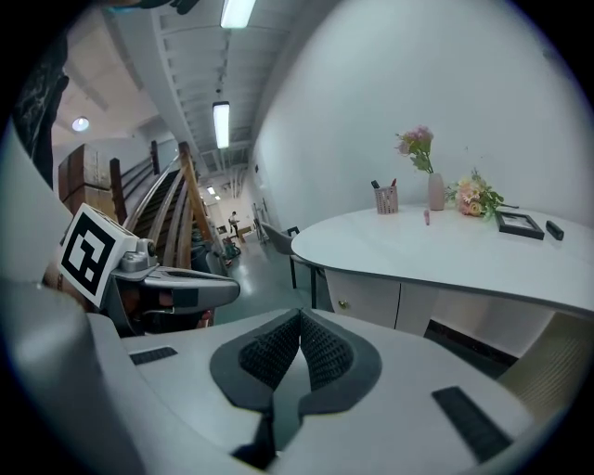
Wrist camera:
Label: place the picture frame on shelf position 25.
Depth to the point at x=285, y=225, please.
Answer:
~246.3 cm
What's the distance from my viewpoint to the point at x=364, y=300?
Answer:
~31.9 cm
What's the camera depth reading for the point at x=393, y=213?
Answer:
~47.8 cm
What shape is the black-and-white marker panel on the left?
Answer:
Square
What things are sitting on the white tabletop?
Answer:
Pen holder, vase with flowers, bouquet, frame, small dark object, small pink object
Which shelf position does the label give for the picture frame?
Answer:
Position 25
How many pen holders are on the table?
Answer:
There is one pen holder on the table.
